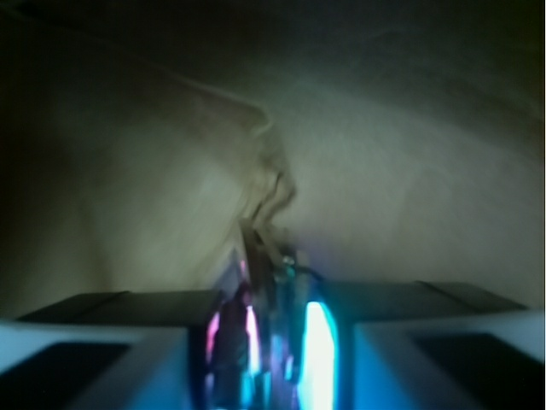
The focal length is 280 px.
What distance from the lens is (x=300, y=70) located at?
0.073m

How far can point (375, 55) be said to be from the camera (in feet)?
0.219

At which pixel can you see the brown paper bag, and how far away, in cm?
(368, 171), 7.3 cm

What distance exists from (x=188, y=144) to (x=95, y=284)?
0.158 feet

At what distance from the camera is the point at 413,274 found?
0.070 meters

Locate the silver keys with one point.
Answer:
(269, 294)

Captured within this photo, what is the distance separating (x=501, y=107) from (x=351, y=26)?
0.136 ft

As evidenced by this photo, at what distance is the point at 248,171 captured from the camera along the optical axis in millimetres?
77

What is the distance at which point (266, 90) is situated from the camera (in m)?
0.075

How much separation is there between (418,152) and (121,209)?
82 millimetres

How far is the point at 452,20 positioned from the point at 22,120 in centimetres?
11.8

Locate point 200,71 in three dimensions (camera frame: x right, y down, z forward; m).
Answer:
(-0.016, -0.038, 0.077)

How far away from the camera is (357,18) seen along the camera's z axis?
0.063 metres

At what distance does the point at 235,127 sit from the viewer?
7.8 cm

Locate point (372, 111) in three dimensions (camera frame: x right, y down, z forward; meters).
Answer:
(0.029, -0.025, 0.072)

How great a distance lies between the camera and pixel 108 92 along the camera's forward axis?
80 mm
